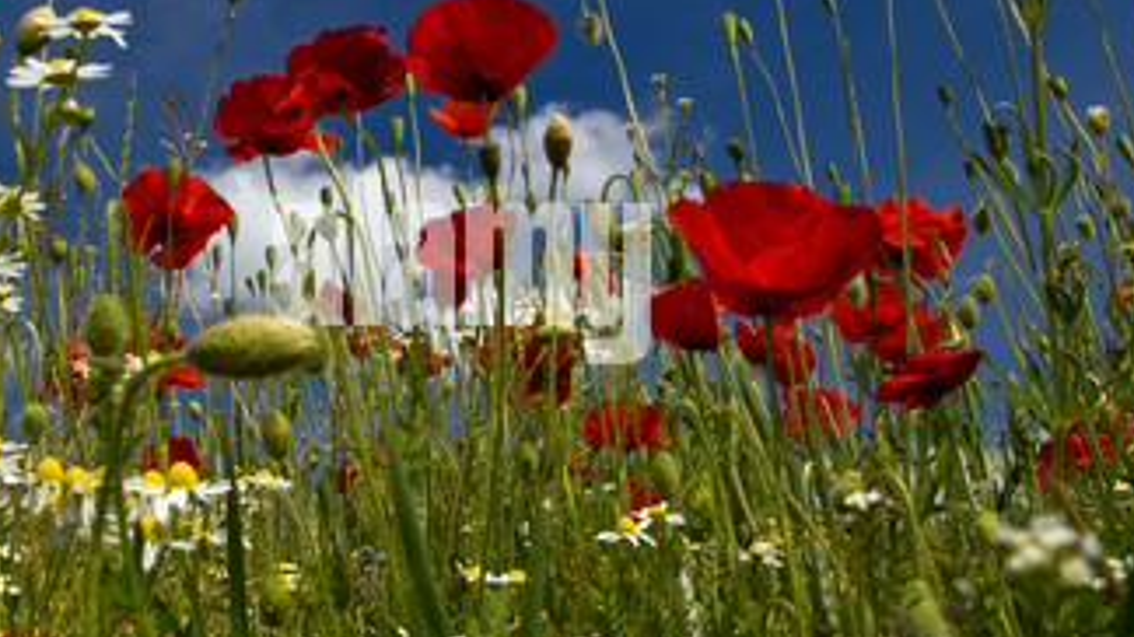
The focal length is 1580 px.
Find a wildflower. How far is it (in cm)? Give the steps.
Position in the image: (775, 246)
Opposite edges: (680, 232), (873, 257)
Span in pixels = sqrt((873 - 680)^2 + (257 - 232)^2) = 195 px
True span ≈ 5.2 cm
Depth = focal length * true span / span in pixels = 1580 * 5.2 / 195 = 42.1 cm
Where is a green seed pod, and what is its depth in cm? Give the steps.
Position in the image: (257, 348)
Opposite edges: (190, 351), (323, 344)
Span in pixels = sqrt((323 - 190)^2 + (351 - 344)^2) = 133 px
True span ≈ 2.5 cm
Depth = focal length * true span / span in pixels = 1580 * 2.5 / 133 = 29.7 cm
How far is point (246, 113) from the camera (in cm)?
57.9
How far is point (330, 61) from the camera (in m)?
0.548
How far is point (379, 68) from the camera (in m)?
0.555
